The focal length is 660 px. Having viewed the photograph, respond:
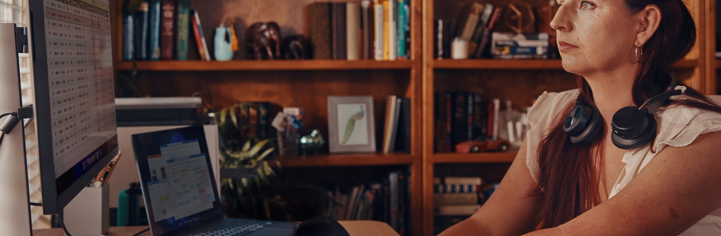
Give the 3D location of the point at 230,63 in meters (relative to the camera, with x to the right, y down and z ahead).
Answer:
(-0.50, -0.21, 2.56)

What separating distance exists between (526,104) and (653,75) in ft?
6.29

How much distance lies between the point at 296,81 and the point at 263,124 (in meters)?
0.28

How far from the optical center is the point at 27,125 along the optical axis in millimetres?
917

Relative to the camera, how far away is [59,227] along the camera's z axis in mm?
1513

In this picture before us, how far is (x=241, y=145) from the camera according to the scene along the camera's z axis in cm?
255

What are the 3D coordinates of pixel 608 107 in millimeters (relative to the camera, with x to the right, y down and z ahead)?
(433, -19, 1140)

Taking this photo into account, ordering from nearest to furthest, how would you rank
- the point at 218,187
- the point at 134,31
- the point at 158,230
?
the point at 158,230, the point at 218,187, the point at 134,31

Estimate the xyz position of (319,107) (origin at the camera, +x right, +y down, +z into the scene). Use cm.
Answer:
(-18, -4, 287)

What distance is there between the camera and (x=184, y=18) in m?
2.58

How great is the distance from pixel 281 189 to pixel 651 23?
64.6 inches

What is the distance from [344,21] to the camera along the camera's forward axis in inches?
104

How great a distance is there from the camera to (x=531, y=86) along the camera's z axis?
2992mm

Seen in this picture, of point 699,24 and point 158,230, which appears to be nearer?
point 158,230

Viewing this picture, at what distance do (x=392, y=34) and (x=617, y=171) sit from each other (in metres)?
1.60

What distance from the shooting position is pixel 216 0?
9.07 feet

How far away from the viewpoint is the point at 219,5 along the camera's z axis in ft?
9.08

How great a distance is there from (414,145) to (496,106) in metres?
0.45

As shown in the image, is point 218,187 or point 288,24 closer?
point 218,187

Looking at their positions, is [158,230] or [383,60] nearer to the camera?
[158,230]

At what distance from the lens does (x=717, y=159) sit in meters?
0.91

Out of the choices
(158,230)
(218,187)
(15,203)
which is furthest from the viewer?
(218,187)

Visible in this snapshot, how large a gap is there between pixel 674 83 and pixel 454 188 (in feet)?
5.54
